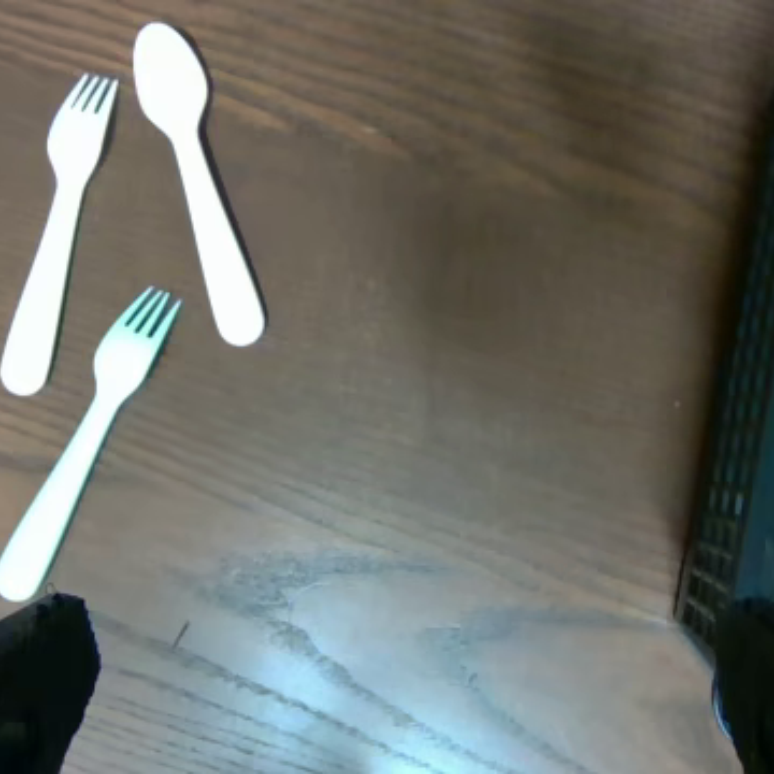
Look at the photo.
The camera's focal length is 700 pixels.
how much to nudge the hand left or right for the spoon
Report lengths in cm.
left by 11.0

